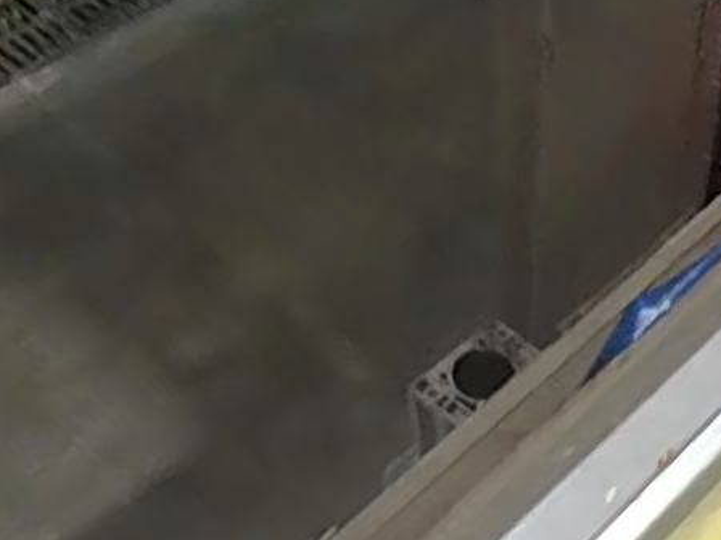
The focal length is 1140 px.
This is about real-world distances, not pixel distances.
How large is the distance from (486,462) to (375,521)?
5.1 cm

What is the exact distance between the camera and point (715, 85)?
1.128 meters

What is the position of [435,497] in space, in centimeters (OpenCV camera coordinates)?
(3.1, 9.2, 46.3)

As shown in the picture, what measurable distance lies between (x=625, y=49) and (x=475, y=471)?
0.927 metres

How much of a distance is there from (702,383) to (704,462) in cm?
3.4

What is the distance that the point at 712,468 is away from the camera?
1.566 feet

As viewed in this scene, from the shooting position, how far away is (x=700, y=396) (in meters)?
0.484

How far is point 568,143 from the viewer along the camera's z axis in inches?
56.24

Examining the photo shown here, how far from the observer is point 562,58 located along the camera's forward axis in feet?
4.492

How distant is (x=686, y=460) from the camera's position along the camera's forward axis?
1.557 feet

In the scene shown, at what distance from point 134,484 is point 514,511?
234.3 cm

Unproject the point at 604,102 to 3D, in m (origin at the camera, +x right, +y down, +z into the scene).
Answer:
(0.295, -0.204, 1.352)

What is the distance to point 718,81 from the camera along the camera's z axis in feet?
3.687

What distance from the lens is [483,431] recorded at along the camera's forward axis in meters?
0.488

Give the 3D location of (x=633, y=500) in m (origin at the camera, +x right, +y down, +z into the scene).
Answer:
(0.113, 0.096, 0.464)

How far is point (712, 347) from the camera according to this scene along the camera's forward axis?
0.491m

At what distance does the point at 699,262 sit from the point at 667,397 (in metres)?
0.065
